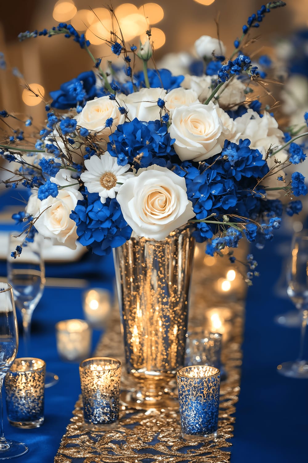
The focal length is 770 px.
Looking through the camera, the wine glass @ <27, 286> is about 97.4 cm away.
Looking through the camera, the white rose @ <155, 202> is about 78.6 cm away.
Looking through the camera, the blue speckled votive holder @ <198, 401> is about 81.1 cm away.
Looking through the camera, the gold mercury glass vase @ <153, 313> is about 90.4 cm away.
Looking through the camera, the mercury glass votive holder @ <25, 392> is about 84.6 cm away.
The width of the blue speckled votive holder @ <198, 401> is 4.2 cm.
